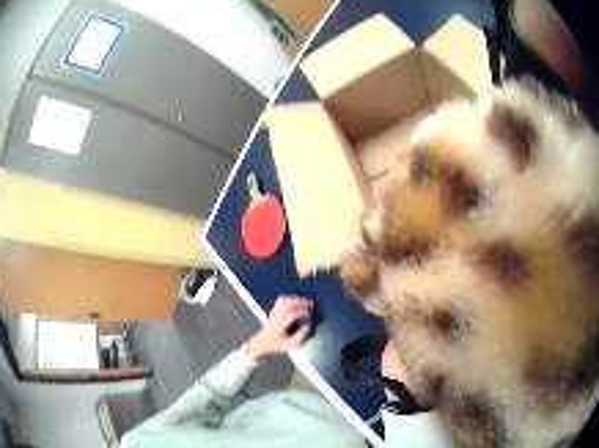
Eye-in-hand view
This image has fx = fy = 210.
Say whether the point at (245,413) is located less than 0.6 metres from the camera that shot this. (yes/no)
yes
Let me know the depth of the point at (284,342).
roughly 0.409 metres
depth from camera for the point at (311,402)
roughly 0.411 metres
